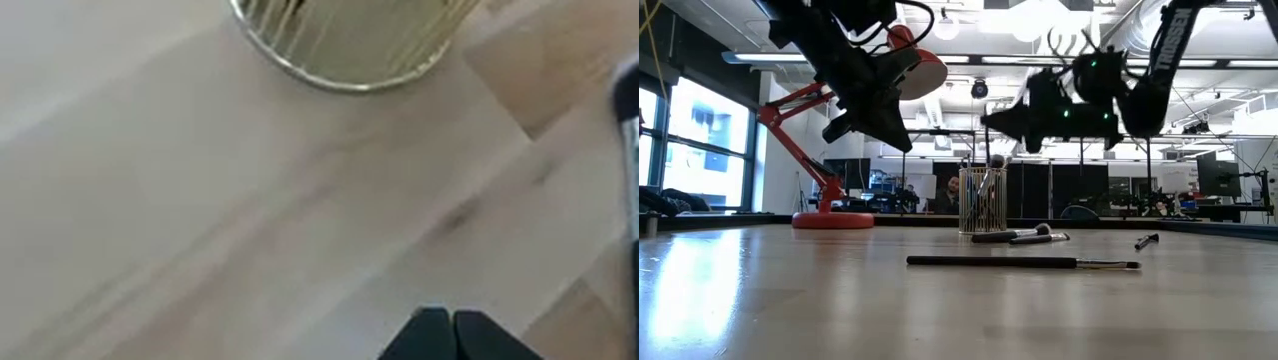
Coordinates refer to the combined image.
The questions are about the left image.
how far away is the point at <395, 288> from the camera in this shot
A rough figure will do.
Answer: Around 23 cm
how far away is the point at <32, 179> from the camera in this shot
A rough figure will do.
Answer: Around 22 cm
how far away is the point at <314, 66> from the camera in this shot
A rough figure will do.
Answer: Around 25 cm
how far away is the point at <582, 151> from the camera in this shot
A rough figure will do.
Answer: Around 27 cm
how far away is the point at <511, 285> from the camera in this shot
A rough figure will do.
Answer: Around 24 cm
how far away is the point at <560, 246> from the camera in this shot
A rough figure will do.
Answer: Around 25 cm
